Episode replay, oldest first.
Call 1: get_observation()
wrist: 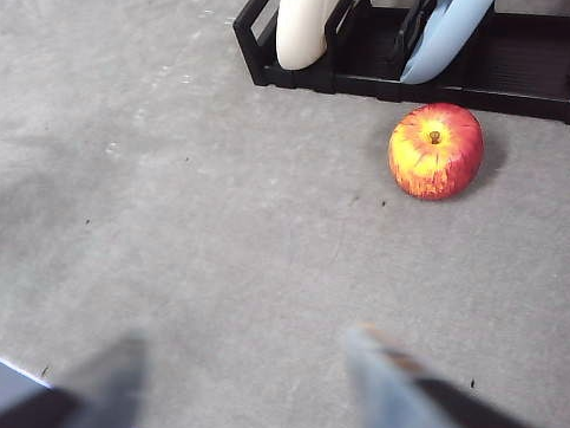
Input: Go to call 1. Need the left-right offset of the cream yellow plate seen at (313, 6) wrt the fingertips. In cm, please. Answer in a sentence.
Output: In the left-right direction, the cream yellow plate seen at (313, 6) is displaced from the claw by 5.2 centimeters right.
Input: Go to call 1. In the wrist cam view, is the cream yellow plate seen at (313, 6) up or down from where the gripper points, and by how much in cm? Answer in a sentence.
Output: Looking through the wrist camera, the vertical separation between the gripper's forward line and the cream yellow plate seen at (313, 6) is 8.8 centimeters up.
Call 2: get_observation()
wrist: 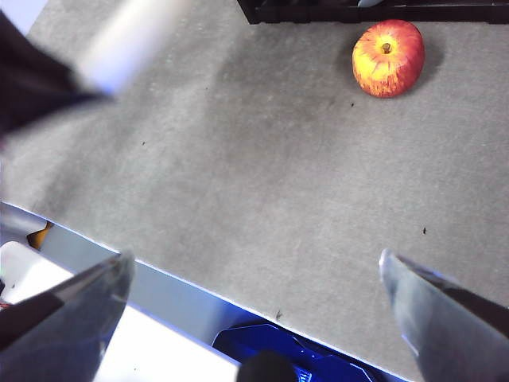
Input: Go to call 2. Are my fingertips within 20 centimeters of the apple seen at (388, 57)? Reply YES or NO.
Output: NO
